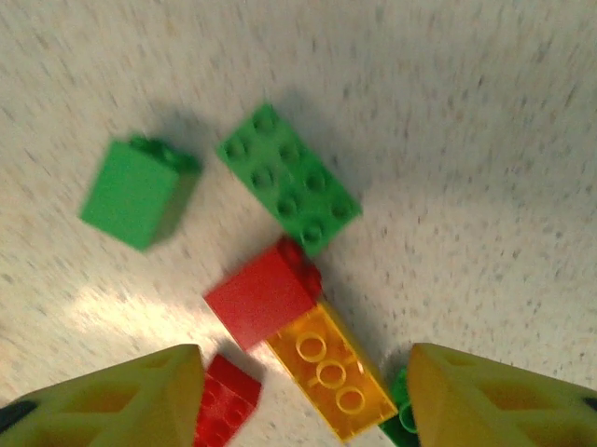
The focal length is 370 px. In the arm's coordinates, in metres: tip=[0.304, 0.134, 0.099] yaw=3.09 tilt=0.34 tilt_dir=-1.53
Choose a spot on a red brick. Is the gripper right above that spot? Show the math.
Red brick: pixel (262, 293)
Where the gripper would land: (309, 294)
Offset right in the picture ≈ -0.019 m
Offset up in the picture ≈ 0.000 m
Picture right, in the arm's axes = (cos(yaw), sin(yaw)) = (cos(3.09), sin(3.09)) = (-0.999, 0.052)
Picture up, in the arm's axes = (-sin(yaw), cos(yaw)) = (-0.052, -0.999)
Move = offset right × picture right + offset up × picture up = -0.019 × (-0.999, 0.052) + 0.000 × (-0.052, -0.999) = (0.019, -0.001) m
Goal = tip + move = (0.304, 0.134) + (0.019, -0.001) = (0.323, 0.133) m
Distance to move = √(0.019² + (-0.001)²) = 0.019 m
Lined up (within 0.02 m)? 0.019 < 0.02, so yes
